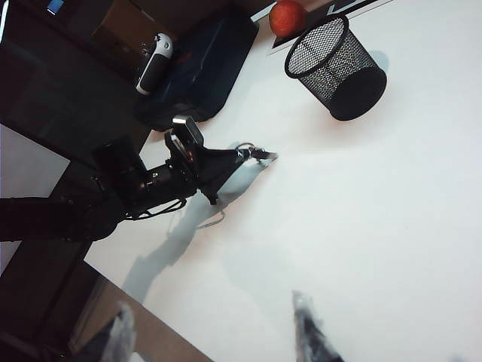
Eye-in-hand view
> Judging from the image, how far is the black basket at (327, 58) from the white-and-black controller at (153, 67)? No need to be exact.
Approximately 598 mm.
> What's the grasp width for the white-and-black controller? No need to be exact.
My estimate is 59 mm.
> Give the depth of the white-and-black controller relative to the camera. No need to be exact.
About 863 mm.
